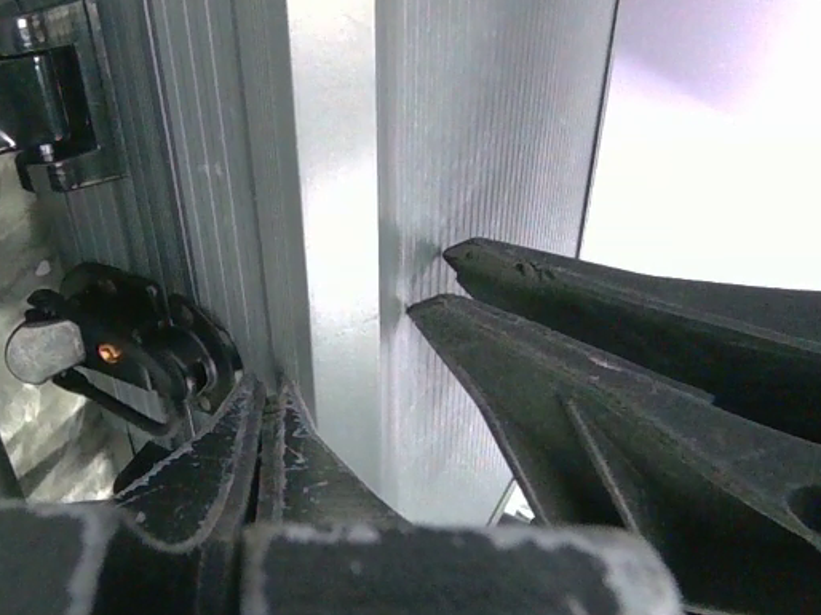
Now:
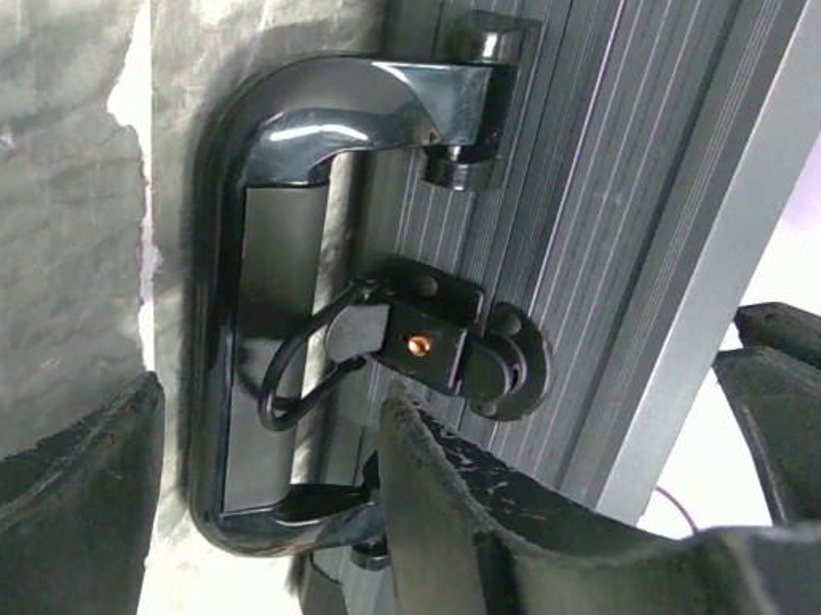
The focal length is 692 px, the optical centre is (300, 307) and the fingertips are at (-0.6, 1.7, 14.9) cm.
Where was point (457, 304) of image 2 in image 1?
[136, 303]
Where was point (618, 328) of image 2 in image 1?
[267, 303]
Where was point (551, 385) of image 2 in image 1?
[240, 368]
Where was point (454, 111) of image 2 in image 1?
[16, 109]
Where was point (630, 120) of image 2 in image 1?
[195, 85]
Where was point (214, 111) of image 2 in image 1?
out of view
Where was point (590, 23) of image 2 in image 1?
out of view
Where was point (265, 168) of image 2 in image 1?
out of view
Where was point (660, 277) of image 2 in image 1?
[277, 244]
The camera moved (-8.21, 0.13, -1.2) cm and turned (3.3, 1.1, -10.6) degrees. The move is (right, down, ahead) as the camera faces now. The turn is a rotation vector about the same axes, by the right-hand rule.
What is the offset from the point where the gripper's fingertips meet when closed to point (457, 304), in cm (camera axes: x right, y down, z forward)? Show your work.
Match in image 1: (136, 303)
Lens distortion: small
Without the rotation = (136, 303) rotated by (-3.3, -1.1, 10.6) degrees = (122, 311)
Shift in x = 122 - 457 = -335 px
Pixels from centre = 122 - 300 = -178 px
Depth = (focal length · move right - pixels from centre · move ahead) / shift = (692 · (-8.21) - (-178) · (-1.2)) / (-335) = (-5681.32 - 213.6) / (-335) = -5894.92 / (-335) = 17.6 cm
Right of the camera = (x - centre x) · depth / focal length = (457 - 300) · 17.6 / 692 = 4.0 cm
Down from the camera = (y - centre y) · depth / focal length = (304 - 307) · 17.6 / 692 = -0.1 cm
Offset = (right, down, depth) - fingertips = (4.0, -0.1, 17.6) - (-0.6, 1.7, 14.9) = (4.6, -1.8, 2.7) cm
Between the fingers? no
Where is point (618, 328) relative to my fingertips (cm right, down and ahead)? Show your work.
Match in image 1: (267, 303)
Lens distortion: small
Without the rotation = (267, 303) rotated by (-3.3, -1.1, 10.6) degrees = (251, 335)
Shift in x = 251 - 618 = -367 px
Pixels from centre = 251 - 300 = -49 px
Depth = (focal length · move right - pixels from centre · move ahead) / shift = (692 · (-8.21) - (-49) · (-1.2)) / (-367) = (-5681.32 - 58.8) / (-367) = -5740.12 / (-367) = 15.6 cm
Right of the camera = (x - centre x) · depth / focal length = (618 - 300) · 15.6 / 692 = 7.2 cm
Down from the camera = (y - centre y) · depth / focal length = (328 - 307) · 15.6 / 692 = 0.5 cm
Offset = (right, down, depth) - fingertips = (7.2, 0.5, 15.6) - (-0.6, 1.7, 14.9) = (7.8, -1.2, 0.7) cm
Between the fingers? no
